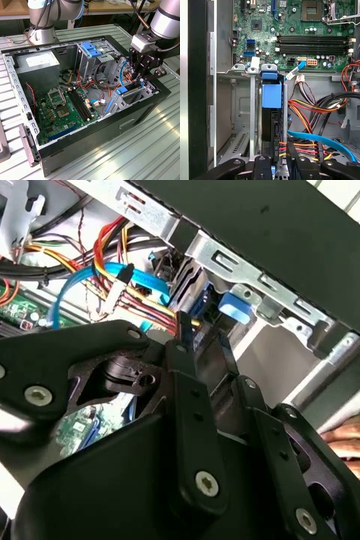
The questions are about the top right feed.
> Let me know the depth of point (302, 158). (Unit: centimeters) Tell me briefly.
Along the camera's viewing axis, point (302, 158) is 11 cm out.
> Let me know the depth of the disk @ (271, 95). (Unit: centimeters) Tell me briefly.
Along the camera's viewing axis, the disk @ (271, 95) is 17 cm out.
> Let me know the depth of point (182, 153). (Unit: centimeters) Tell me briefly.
Along the camera's viewing axis, point (182, 153) is 33 cm out.
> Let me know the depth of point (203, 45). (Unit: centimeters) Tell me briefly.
Along the camera's viewing axis, point (203, 45) is 15 cm out.
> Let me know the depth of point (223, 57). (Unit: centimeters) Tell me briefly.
Along the camera's viewing axis, point (223, 57) is 26 cm out.
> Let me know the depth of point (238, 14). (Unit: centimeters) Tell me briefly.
Along the camera's viewing axis, point (238, 14) is 30 cm out.
